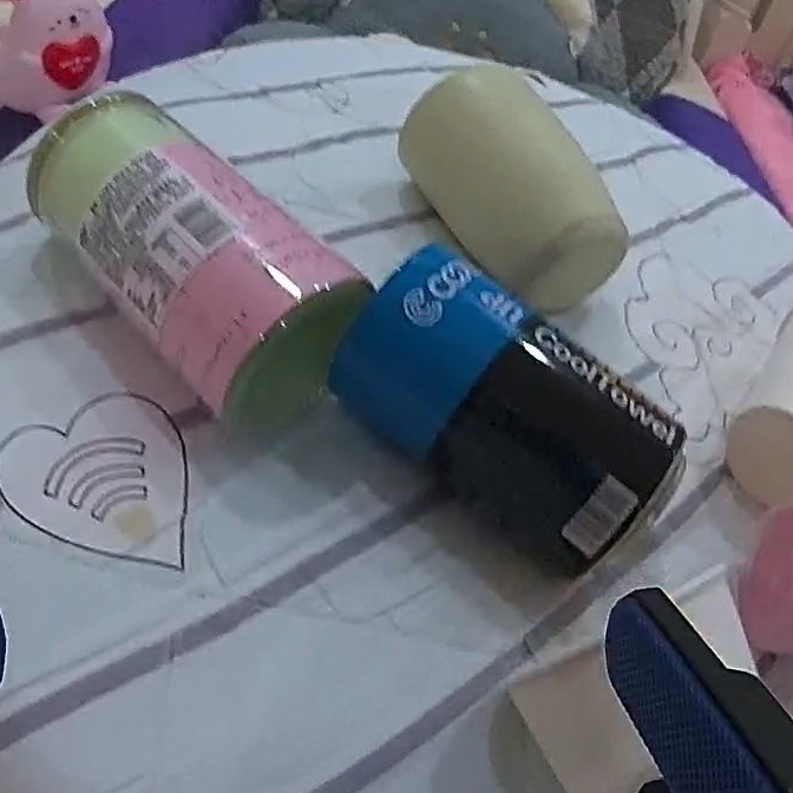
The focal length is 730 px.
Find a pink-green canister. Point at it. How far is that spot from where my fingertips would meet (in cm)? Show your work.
Where the fingertips would meet: at (298, 575), depth ≈ 13.1 cm
Pink-green canister: at (247, 305), depth ≈ 20.8 cm
Ahead = object depth - fingertip depth = 20.8 - 13.1 = 7.7 cm
Right of the fingertips ≈ -1.5 cm
Down from the fingertips ≈ -5.8 cm
Distance = √(ahead² + right² + down²) = √(7.7² + (-1.5)² + (-5.8)²) = 9.8 cm
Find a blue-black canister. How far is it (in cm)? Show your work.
Pixel: (444, 368)
Opposite edges: (449, 488), (567, 335)
Span in pixels = √((567 - 449)² + (488 - 335)²) = 193 px
Physical span ≈ 6.1 cm
Distance from the camera = focal length × physical span / span in pixels = 730 × 6.1 / 193 = 23.1 cm
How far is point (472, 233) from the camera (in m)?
0.311
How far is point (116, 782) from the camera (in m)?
0.169
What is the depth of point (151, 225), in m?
0.224
